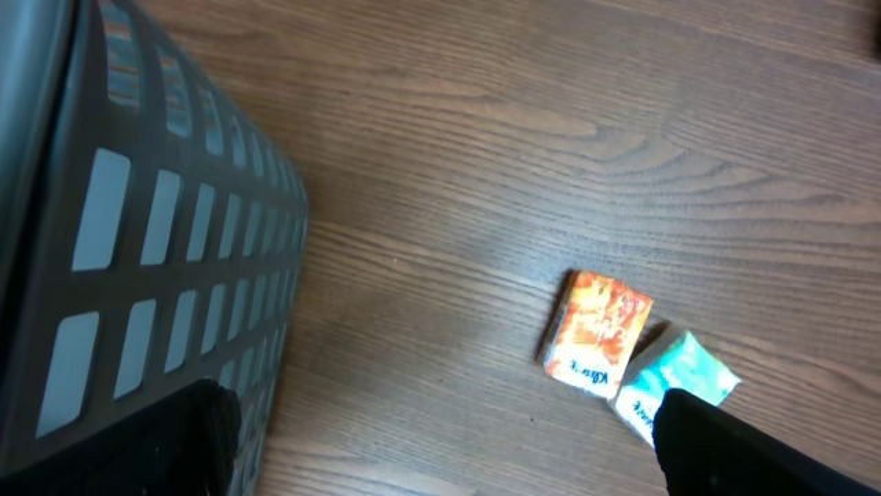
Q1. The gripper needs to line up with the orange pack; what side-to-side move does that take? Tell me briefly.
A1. Roughly 4.3 inches to the right.

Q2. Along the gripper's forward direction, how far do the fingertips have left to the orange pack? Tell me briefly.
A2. Looks like 7.2 inches.

